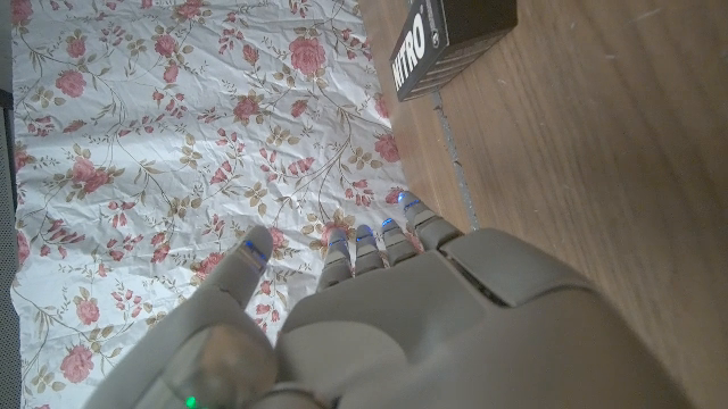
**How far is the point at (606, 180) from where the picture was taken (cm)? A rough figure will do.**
Close to 12 centimetres.

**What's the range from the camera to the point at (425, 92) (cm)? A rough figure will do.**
The point at (425, 92) sits about 25 centimetres away.

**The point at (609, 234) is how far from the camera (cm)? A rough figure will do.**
About 12 centimetres from the camera.

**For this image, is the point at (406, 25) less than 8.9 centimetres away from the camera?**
nope

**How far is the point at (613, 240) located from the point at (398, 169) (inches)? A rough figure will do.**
Best guess: 17 inches.

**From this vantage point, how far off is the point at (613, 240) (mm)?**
It's about 121 millimetres away.

